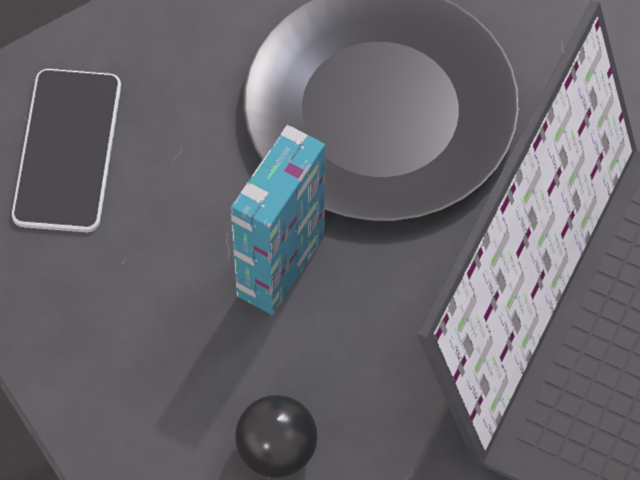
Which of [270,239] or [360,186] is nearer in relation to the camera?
[270,239]

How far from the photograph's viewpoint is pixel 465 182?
5.850 ft

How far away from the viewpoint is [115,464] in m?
1.682

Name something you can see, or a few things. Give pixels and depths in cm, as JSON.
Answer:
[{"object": "plate", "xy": [386, 101], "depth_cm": 183.6}, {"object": "box", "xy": [279, 219], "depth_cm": 161.3}]

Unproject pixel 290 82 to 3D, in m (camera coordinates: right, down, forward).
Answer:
(-0.026, -0.141, 1.839)

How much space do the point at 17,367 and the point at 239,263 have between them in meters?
0.210

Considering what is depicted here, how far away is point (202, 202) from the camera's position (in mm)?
1793

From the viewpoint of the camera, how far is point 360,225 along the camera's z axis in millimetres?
1783

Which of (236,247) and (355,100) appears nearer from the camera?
(236,247)

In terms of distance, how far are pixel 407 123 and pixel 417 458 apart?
31.6 centimetres

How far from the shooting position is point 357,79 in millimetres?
1846

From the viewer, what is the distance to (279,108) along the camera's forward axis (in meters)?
1.824

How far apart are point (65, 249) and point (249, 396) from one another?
0.211 m

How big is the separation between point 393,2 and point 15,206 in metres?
0.391

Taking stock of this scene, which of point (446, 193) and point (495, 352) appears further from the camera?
point (446, 193)

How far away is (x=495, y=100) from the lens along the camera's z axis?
71.82 inches

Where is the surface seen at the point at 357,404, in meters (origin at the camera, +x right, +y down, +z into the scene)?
(0.031, 0.137, 1.707)

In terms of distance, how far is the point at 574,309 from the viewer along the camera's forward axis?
1735mm
